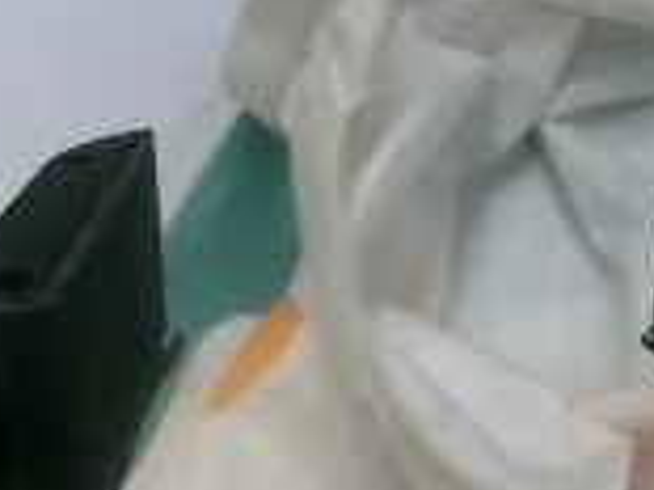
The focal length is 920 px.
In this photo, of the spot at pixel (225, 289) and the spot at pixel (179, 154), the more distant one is the spot at pixel (179, 154).
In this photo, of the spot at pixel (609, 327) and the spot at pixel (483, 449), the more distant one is the spot at pixel (609, 327).
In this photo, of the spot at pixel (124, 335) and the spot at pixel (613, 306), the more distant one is the spot at pixel (613, 306).
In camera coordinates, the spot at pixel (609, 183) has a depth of 32.8 centimeters.
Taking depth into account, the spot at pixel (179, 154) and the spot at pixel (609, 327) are 17.0 centimeters apart.
